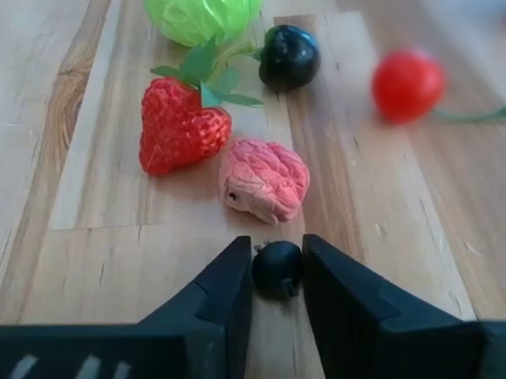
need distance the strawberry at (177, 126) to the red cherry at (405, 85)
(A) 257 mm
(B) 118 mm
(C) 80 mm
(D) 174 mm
(C) 80 mm
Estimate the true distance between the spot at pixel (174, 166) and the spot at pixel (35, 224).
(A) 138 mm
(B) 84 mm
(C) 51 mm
(C) 51 mm
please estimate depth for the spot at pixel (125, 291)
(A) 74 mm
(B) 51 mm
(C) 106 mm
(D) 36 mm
(C) 106 mm
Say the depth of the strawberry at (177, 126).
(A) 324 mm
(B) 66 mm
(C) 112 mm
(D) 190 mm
(C) 112 mm
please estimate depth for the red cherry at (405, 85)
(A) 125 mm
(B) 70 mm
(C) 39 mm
(A) 125 mm
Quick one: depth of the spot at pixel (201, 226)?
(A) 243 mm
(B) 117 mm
(B) 117 mm
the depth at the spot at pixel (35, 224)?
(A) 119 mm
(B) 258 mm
(A) 119 mm
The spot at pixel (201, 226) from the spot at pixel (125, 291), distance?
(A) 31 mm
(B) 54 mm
(A) 31 mm
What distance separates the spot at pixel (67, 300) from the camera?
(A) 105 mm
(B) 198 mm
(A) 105 mm
